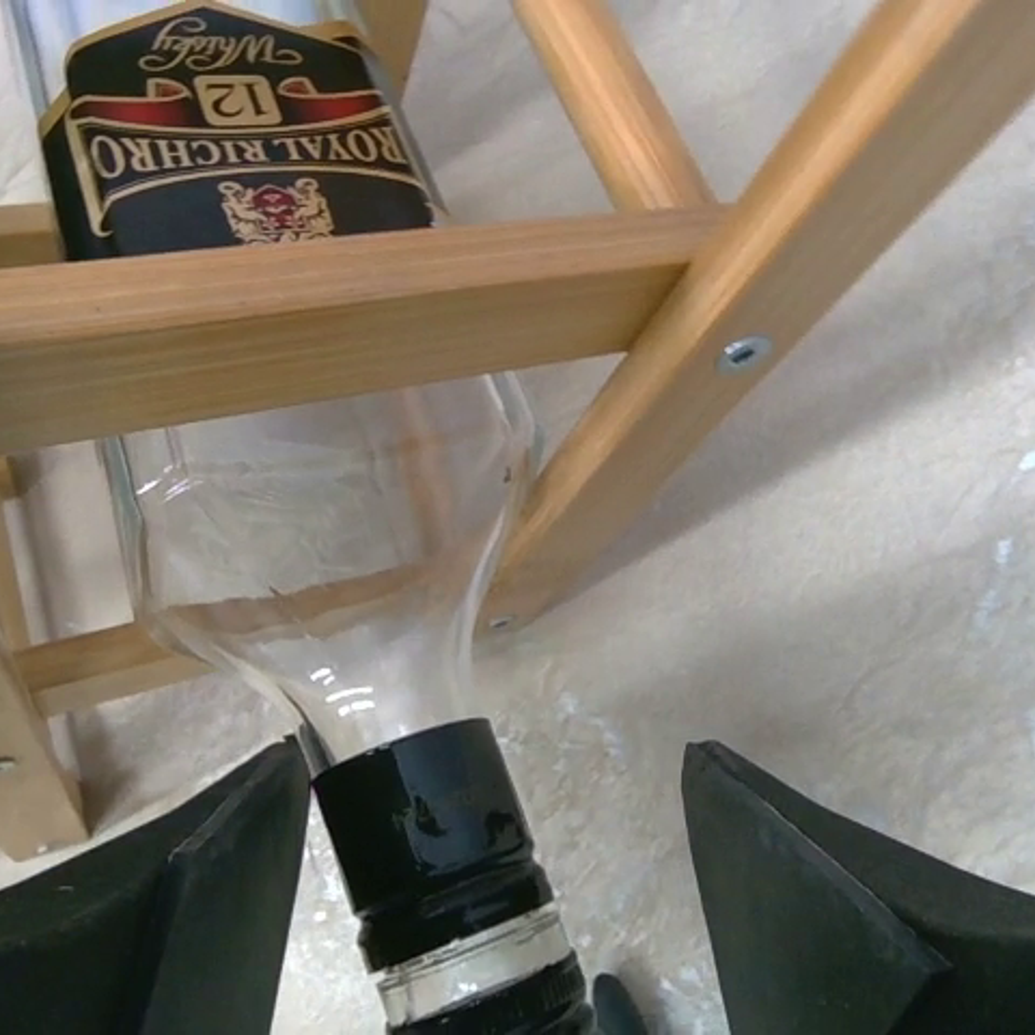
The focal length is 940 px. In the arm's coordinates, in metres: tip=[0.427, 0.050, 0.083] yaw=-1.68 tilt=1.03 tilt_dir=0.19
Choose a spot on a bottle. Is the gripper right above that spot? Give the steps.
Bottle: pixel (315, 516)
Going straight down, the gripper lands at: (497, 760)
Error right in the picture: about -0.007 m
Error up in the picture: about 0.031 m
Picture right, in the arm's axes = (cos(yaw), sin(yaw)) = (cos(-1.68), sin(-1.68)) = (-0.109, -0.994)
Picture up, in the arm's axes = (-sin(yaw), cos(yaw)) = (0.994, -0.109)
Move = error right * picture right + error up * picture up = -0.007 * (-0.109, -0.994) + 0.031 * (0.994, -0.109) = (0.032, 0.004) m
Goal = tip + move = (0.427, 0.050) + (0.032, 0.004) = (0.459, 0.054) m
Distance to move = sqrt(0.032^2 + 0.004^2) = 0.032 m
Lined up (within 0.02 m)? 0.032 >= 0.02, so no
